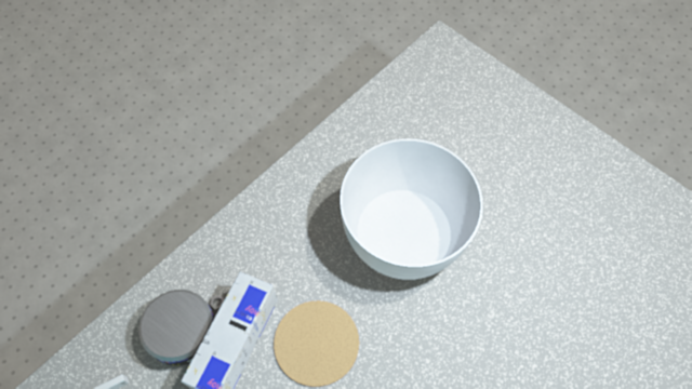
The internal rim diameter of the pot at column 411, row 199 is 0.161 m.
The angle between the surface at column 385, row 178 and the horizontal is 71°.
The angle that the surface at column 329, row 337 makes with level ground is 0°.
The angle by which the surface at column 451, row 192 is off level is 74°.
